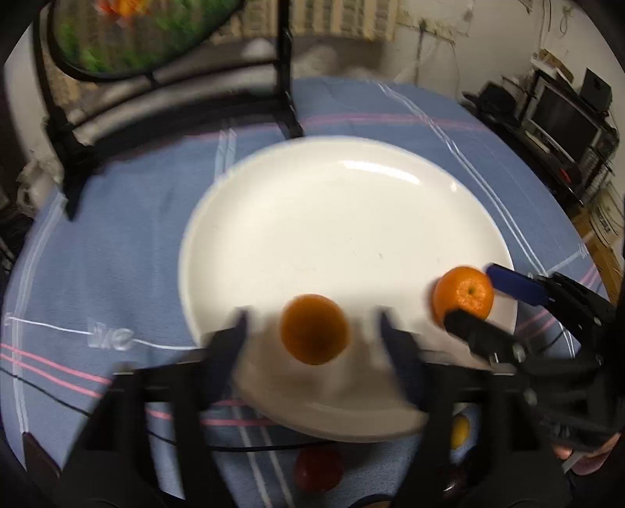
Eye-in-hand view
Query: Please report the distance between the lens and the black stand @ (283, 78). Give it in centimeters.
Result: Close to 24.7 centimeters.
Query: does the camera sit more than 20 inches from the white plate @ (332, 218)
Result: nope
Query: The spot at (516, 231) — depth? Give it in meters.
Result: It's roughly 0.202 meters from the lens.
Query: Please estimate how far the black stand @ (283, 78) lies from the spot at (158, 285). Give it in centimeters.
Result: It's about 27.2 centimeters.
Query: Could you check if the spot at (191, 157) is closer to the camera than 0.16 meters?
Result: nope
